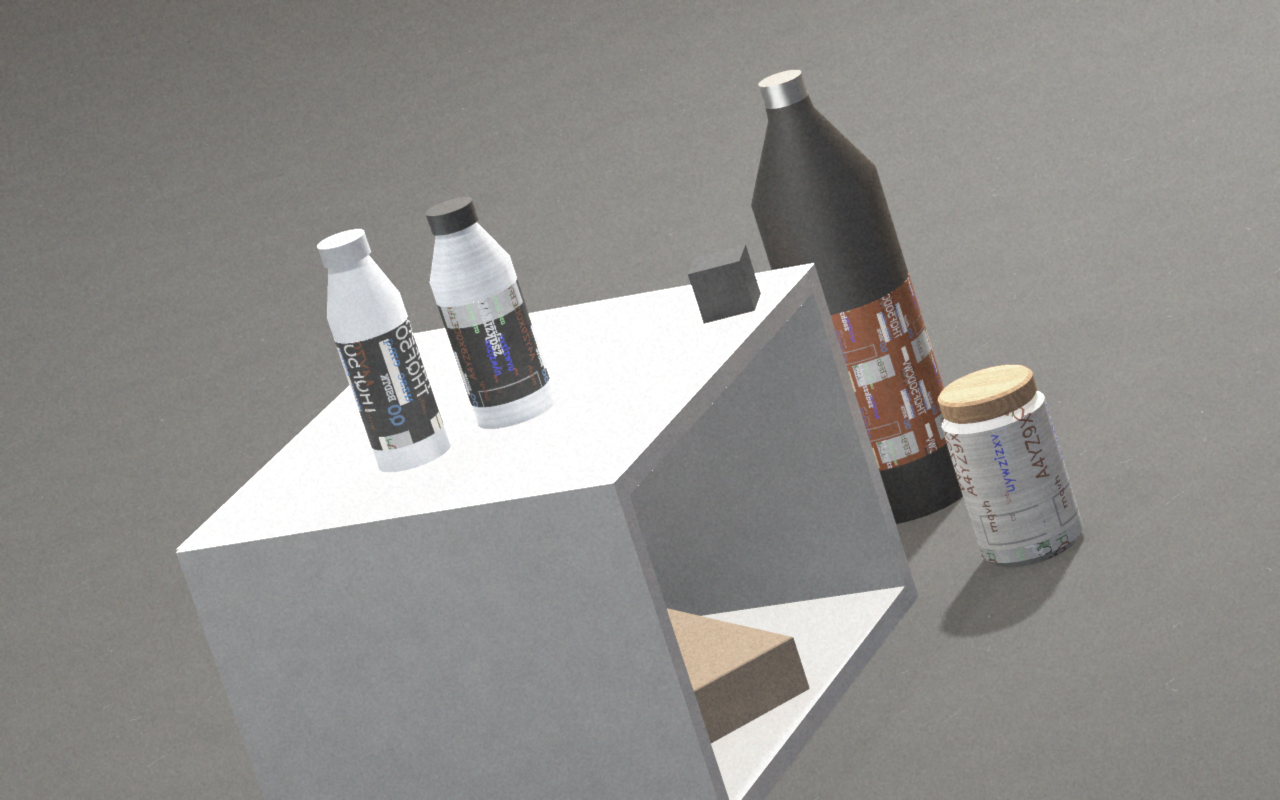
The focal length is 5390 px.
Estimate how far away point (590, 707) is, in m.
3.21
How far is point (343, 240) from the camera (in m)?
3.27
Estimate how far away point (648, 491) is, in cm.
353.6
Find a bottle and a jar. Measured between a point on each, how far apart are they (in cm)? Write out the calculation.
Bottle: pixel (860, 288), depth ≈ 360.4 cm
Jar: pixel (1009, 466), depth ≈ 347.4 cm
Gap across the image ≈ 14.8 cm
Depth gap = 360.4 - 347.4 = 13.0 cm
Straight-line distance = √(gap across the image² + depth gap²) = √(14.8² + 13.0²) = 19.7 cm
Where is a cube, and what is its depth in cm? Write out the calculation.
Location: (724, 284)
Opposite edges: (715, 252), (733, 316)
Size in pixels = √((733 - 715)² + (316 - 252)²) = 66 px
Actual size ≈ 4.2 cm
Depth = focal length · actual size / size in pixels = 5390 · 4.2 / 66 = 343.0 cm
